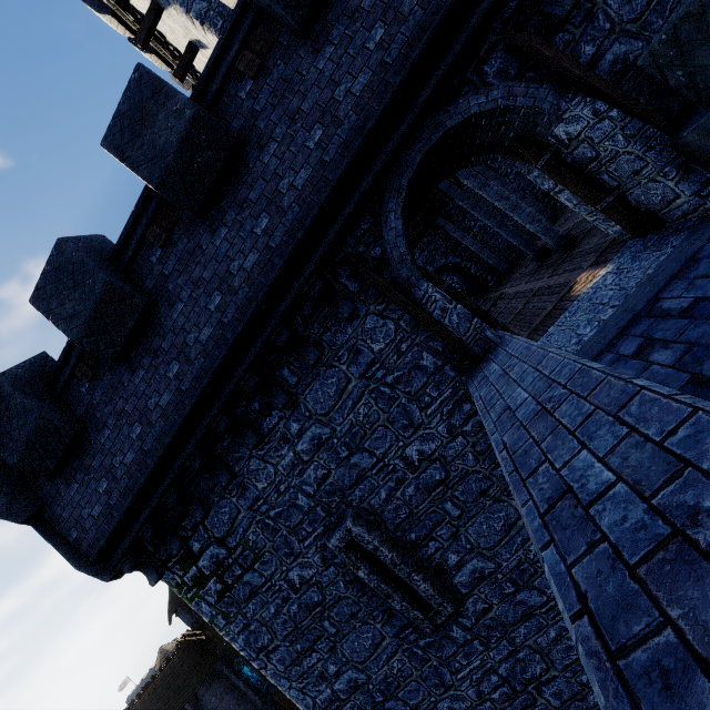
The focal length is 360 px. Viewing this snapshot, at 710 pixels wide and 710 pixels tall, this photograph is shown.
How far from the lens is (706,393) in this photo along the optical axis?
2.84 m

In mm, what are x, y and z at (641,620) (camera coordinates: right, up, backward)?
(869, -805, -1076)

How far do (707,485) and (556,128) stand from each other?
18.7 ft

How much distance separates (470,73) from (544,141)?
155cm

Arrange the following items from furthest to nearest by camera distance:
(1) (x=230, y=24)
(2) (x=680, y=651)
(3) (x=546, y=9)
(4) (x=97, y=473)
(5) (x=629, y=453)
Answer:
(4) (x=97, y=473)
(1) (x=230, y=24)
(3) (x=546, y=9)
(5) (x=629, y=453)
(2) (x=680, y=651)

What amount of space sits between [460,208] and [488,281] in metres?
4.85

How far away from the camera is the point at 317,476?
6.50 meters

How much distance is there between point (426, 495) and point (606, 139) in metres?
5.87

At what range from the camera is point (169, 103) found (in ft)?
16.9

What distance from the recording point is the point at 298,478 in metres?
6.59

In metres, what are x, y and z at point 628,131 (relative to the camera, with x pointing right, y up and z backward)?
(3.57, 2.92, -4.64)

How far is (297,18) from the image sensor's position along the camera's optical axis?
4.82 metres

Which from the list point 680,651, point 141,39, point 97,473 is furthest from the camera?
point 141,39

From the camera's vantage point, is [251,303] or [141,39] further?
[141,39]

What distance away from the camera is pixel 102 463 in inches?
274

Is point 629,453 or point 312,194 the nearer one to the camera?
point 629,453

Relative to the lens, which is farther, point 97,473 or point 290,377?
point 97,473

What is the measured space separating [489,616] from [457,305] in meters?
5.36

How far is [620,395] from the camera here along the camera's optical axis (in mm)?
1918

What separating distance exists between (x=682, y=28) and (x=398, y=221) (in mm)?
3481

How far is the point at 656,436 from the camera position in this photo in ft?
4.97

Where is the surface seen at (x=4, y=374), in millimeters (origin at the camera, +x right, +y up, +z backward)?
(-6620, -367, -6715)

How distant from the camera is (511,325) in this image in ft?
34.6
